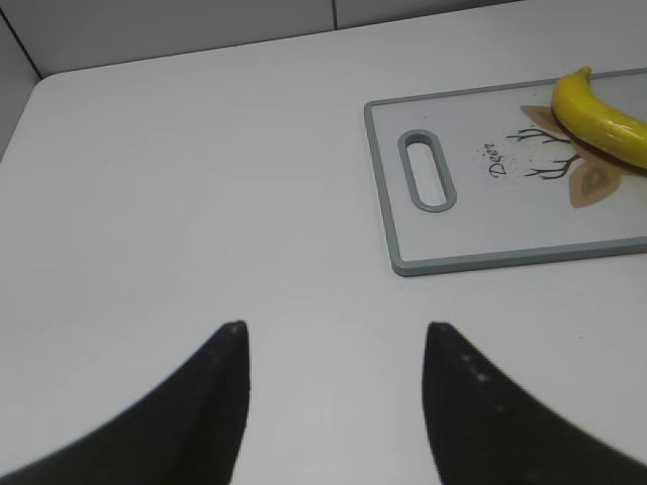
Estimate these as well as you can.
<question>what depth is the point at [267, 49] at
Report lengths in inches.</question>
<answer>Its depth is about 25.2 inches.</answer>
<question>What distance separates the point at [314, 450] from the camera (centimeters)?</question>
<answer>I'd estimate 32.3 centimeters.</answer>
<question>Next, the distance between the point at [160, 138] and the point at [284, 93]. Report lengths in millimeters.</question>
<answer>Around 149 millimeters, point to point.</answer>
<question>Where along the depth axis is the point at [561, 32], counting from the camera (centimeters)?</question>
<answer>Looks like 59.7 centimeters.</answer>
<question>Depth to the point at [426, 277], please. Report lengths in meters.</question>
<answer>The point at [426, 277] sits about 0.398 meters away.</answer>
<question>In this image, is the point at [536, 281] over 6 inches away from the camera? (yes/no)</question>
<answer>Yes</answer>
